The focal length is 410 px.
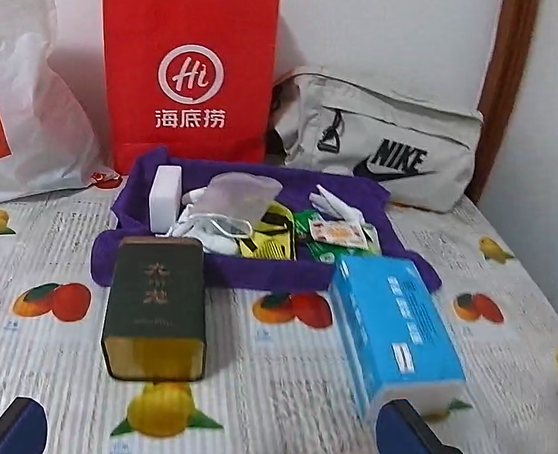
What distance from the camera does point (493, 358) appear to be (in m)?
0.405

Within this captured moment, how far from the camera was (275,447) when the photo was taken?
0.922ft

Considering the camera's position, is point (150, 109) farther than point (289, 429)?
Yes

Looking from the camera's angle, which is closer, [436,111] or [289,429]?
[289,429]

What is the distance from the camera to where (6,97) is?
37.1cm

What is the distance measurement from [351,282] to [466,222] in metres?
0.383

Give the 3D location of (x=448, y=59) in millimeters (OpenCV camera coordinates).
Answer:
(346, -340, 712)

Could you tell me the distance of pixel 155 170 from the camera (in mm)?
536

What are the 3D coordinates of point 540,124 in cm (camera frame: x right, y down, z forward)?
(52.3, -21.9, 66.6)

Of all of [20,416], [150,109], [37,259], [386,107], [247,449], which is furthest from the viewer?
[386,107]

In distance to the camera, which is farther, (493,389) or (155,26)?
(155,26)

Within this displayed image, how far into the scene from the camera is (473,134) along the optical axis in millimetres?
632

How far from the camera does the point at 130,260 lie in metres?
0.337

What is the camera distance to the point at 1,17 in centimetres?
32.6

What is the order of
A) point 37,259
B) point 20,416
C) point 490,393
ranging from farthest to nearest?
point 37,259, point 490,393, point 20,416

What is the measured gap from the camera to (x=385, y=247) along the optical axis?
487mm

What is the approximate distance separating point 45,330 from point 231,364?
0.588ft

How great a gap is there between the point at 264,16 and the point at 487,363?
500mm

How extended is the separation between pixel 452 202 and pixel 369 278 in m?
0.359

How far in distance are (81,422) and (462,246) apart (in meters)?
0.556

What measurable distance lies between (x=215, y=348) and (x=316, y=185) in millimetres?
279

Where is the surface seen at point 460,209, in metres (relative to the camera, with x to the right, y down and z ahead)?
(0.331, -0.041, 0.689)

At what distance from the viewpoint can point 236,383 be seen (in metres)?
0.326
